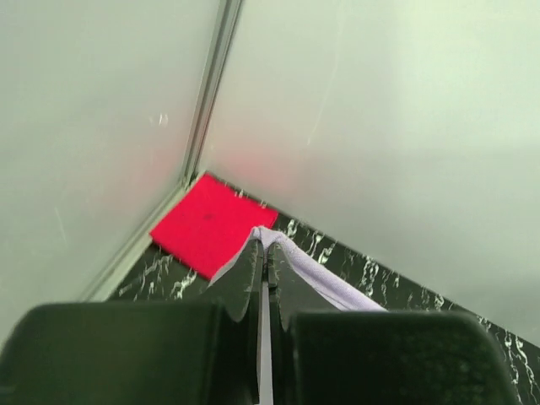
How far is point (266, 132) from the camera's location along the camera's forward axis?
73.2 centimetres

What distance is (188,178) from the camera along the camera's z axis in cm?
85.3

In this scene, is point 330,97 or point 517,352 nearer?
point 330,97

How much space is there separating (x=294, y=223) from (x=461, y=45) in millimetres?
531

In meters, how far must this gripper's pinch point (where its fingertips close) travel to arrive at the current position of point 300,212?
0.72

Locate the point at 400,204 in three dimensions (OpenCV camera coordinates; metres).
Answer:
(0.293, -0.002, 0.744)

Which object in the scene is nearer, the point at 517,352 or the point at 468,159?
the point at 468,159

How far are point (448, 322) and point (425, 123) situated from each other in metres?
0.65

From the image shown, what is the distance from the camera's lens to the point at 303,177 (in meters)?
0.78

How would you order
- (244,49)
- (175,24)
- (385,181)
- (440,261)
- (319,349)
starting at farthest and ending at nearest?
(440,261) → (385,181) → (244,49) → (175,24) → (319,349)

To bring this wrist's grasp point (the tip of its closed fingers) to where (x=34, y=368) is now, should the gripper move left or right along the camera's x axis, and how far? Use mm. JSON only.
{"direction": "left", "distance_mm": 20}

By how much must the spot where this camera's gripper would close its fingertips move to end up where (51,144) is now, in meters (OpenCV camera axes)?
(-0.228, -0.083, 0.192)

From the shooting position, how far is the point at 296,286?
91 mm

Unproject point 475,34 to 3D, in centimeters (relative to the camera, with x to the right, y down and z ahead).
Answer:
(30.8, -25.9, 49.1)

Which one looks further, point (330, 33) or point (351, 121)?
point (351, 121)

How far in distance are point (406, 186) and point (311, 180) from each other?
0.21 metres

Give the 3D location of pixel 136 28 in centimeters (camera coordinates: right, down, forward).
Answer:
(-15.6, -20.5, 37.6)

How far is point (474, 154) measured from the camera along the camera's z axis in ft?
2.01

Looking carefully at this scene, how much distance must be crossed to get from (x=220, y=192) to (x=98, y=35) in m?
0.52

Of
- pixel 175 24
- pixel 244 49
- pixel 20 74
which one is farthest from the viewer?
pixel 244 49

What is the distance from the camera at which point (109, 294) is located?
0.61 meters

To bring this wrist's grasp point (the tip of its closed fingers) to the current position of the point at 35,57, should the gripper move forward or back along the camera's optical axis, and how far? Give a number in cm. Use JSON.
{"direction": "forward", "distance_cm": 12.4}

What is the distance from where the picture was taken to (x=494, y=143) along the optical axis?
58.8cm

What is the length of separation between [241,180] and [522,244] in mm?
660

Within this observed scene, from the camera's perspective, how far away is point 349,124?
653 millimetres

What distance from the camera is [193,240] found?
0.72m

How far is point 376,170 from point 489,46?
28.9 cm
